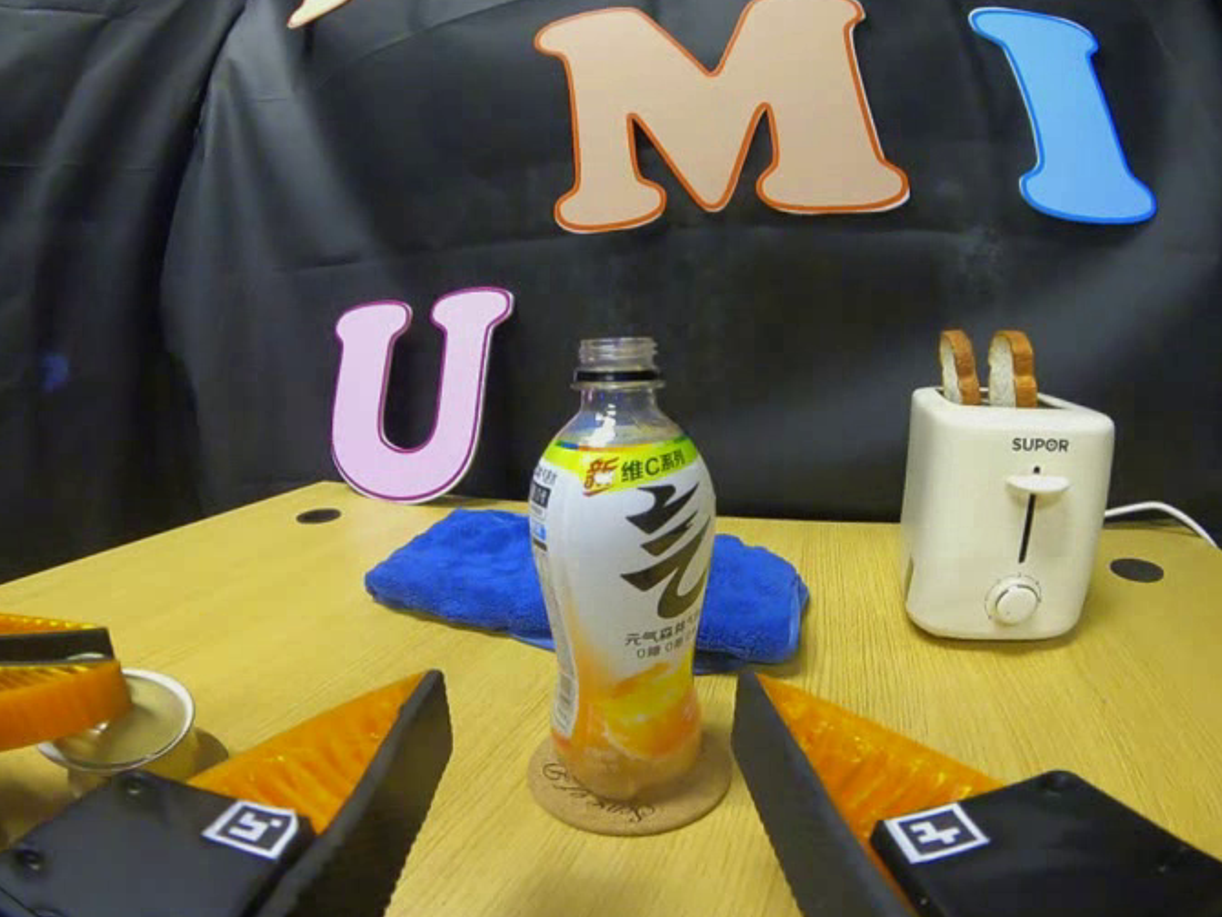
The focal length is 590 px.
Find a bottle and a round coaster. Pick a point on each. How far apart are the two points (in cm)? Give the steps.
Bottle: at (620, 501), depth ≈ 16.5 cm
Round coaster: at (676, 806), depth ≈ 20.1 cm
Gap in the image plane ≈ 15.7 cm
Depth gap = 20.1 − 16.5 = 3.6 cm
Straight-line distance = √(gap in the image plane² + depth gap²) = √(15.7² + 3.6²) = 16.1 cm
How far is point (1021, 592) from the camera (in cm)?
26.3
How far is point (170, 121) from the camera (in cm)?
69.3
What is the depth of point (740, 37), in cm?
48.3
